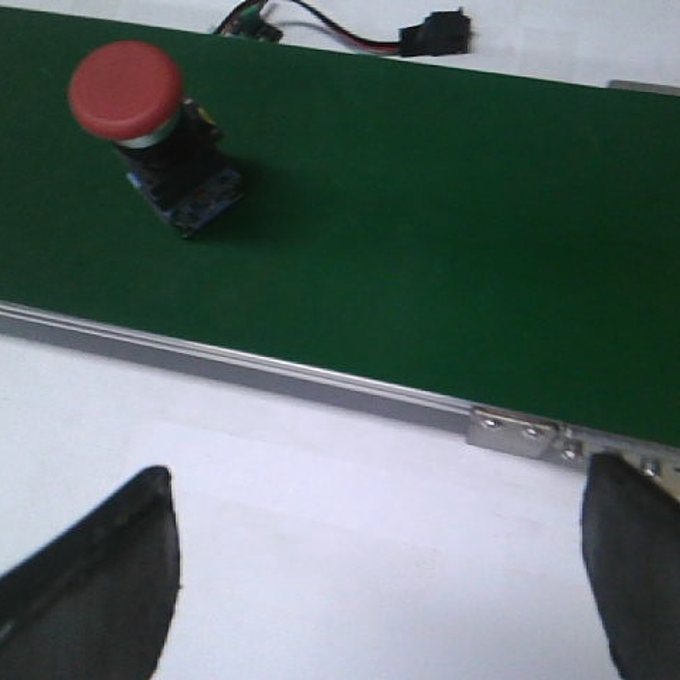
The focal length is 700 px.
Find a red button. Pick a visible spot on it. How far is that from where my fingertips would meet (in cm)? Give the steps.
Where the fingertips would meet: pixel (393, 515), depth ≈ 11.7 cm
Red button: pixel (126, 88), depth ≈ 22.3 cm
Forward = object depth − fingertip depth = 22.3 − 11.7 = 10.6 cm
Right of the fingertips ≈ -8.2 cm
Down from the fingertips ≈ -10.7 cm
Distance = √(forward² + right² + down²) = √(10.6² + (-8.2)² + (-10.7)²) = 17.1 cm
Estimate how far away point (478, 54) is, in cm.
39.7
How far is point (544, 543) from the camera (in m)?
0.311
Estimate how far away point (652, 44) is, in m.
0.391
